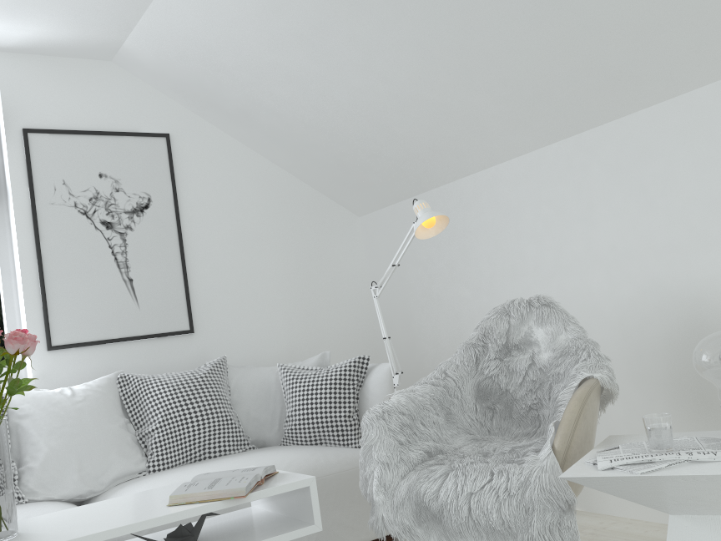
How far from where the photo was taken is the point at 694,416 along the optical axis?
277 cm

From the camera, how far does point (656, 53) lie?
8.54ft

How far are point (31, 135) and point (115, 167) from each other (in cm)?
41

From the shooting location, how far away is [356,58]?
10.4ft

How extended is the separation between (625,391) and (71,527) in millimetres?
2154

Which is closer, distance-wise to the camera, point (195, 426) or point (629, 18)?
point (629, 18)

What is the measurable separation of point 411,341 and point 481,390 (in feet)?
5.08

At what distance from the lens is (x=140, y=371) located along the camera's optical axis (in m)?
3.71

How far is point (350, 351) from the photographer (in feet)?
14.4

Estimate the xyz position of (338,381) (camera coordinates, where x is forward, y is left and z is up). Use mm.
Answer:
(3308, 99, -496)

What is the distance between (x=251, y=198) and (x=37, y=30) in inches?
53.1

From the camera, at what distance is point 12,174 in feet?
11.6

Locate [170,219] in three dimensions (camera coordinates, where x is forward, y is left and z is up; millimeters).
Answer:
(3909, 999, 265)

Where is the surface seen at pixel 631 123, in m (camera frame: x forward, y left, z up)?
(2.93, -1.07, 0.58)

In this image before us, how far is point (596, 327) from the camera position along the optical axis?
3130mm

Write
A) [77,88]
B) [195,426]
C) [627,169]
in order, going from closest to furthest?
[627,169], [195,426], [77,88]

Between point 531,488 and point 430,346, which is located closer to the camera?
point 531,488

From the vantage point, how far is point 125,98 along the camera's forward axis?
12.7 feet

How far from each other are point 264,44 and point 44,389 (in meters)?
1.89

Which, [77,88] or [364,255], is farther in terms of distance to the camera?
[364,255]

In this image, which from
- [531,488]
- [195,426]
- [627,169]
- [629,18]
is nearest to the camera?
[531,488]

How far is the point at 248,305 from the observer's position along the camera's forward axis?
4086 mm

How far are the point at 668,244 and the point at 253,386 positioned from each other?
193cm
